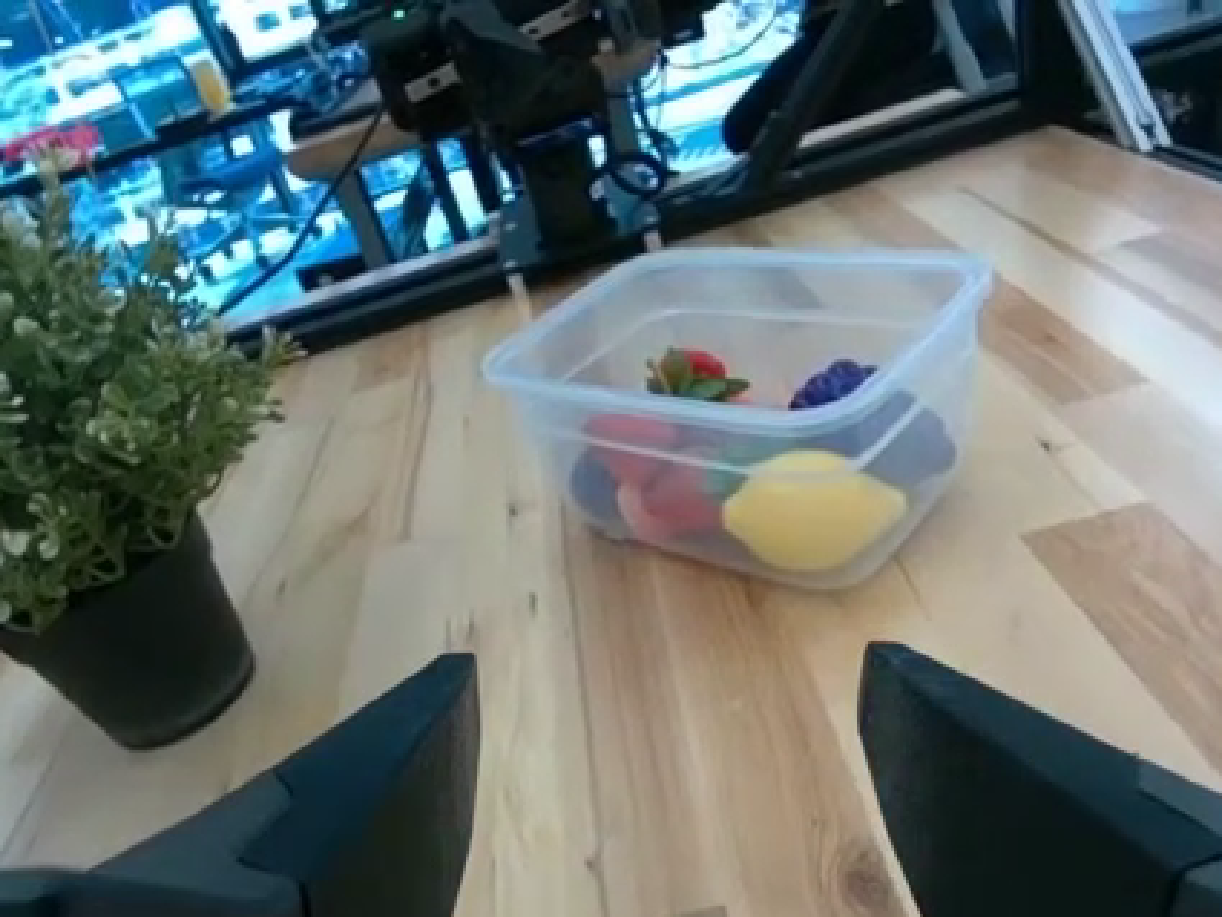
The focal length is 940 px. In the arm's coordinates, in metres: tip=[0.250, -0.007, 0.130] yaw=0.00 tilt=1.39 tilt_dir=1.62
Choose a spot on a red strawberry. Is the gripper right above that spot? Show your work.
Red strawberry: at (622, 429)
Where the gripper would land: below the image
Gap right in the image ≈ -0.013 m
Gap up in the image ≈ 0.228 m
Image right, in the arm's axes = (cos(yaw), sin(yaw)) = (cos(0.00), sin(0.00)) = (1.000, 0.000)
Image up, in the arm's axes = (-sin(yaw), cos(yaw)) = (0.000, 1.000)
Move = gap right × image right + gap up × image up = -0.013 × (1.000, 0.000) + 0.228 × (0.000, 1.000) = (-0.013, 0.228) m
Goal = tip + move = (0.250, -0.007) + (-0.013, 0.228) = (0.237, 0.221) m
Distance to move = √((-0.013)² + 0.228²) = 0.228 m
Lined up (within 0.02 m)? 0.228 ≥ 0.02, so no
